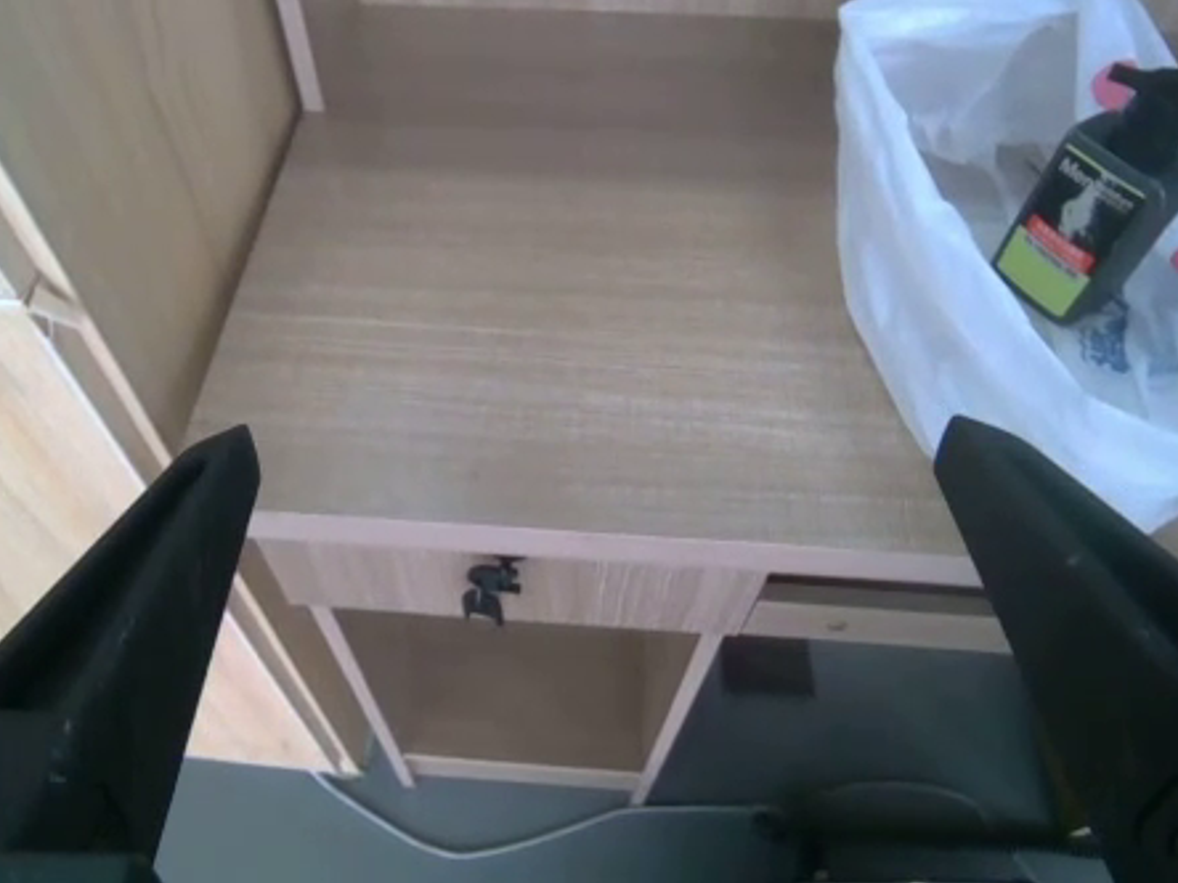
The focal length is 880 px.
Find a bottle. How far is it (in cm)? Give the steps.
Position in the image: (1123, 173)
Opposite edges: (1056, 150), (1165, 225)
Size in pixels = √((1165 − 1056)² + (225 − 150)²) = 132 px
True size ≈ 6.3 cm
Depth = focal length × true size ÷ size in pixels = 880 × 6.3 ÷ 132 = 42.0 cm
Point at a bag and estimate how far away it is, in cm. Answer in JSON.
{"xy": [1144, 393], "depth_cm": 45.1}
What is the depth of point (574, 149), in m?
0.571
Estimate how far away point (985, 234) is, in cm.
52.7
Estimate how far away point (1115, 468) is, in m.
0.350
